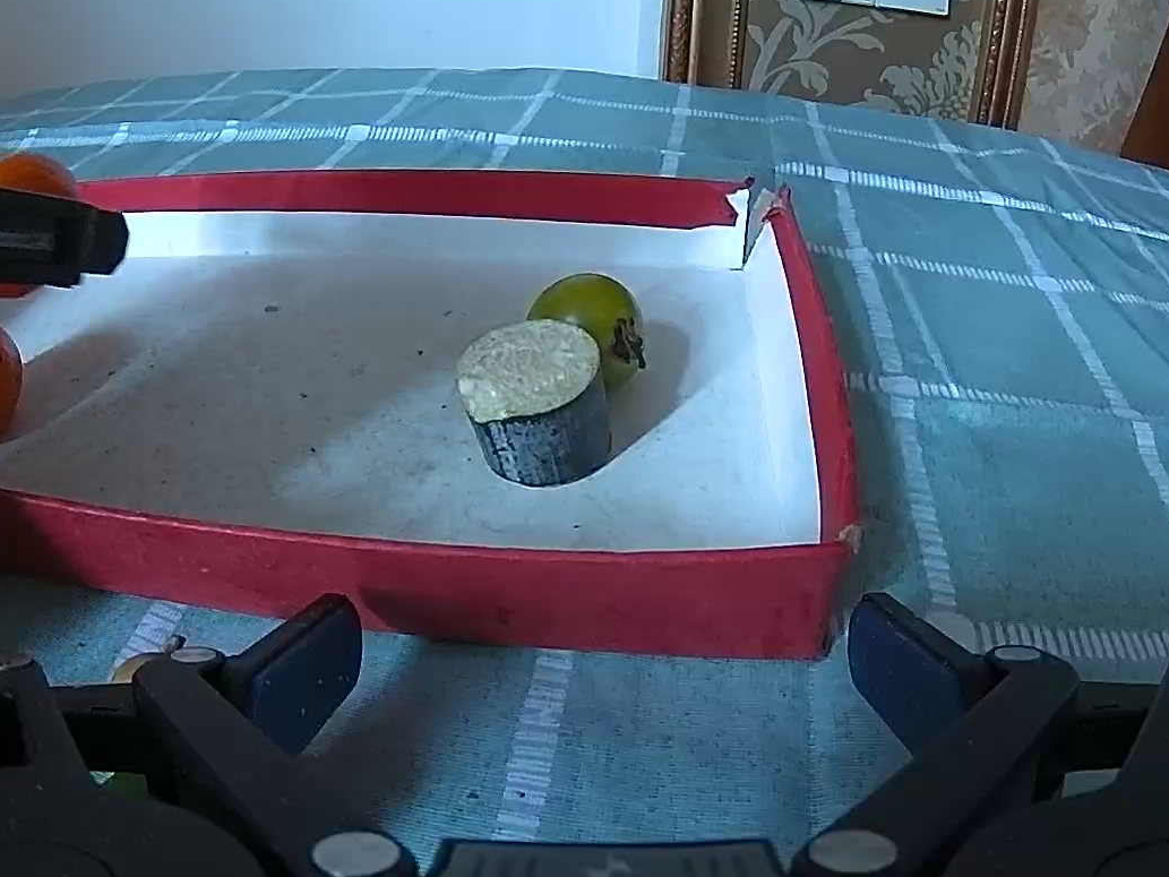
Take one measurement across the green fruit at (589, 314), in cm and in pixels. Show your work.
Actual size ~ 3.4 cm
Edges: (553, 283), (644, 362)
Size in pixels = sqrt((644 - 553)**2 + (362 - 283)**2) = 121 px
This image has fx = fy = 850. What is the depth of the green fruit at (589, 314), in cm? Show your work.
Distance = focal length * actual size / size in pixels = 850 * 3.4 / 121 = 23.9 cm
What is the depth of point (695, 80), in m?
0.77
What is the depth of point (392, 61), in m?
0.81
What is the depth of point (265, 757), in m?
0.07
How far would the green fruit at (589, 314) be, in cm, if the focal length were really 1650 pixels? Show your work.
Distance = focal length * actual size / size in pixels = 1650 * 3.4 / 121 = 46.4 cm
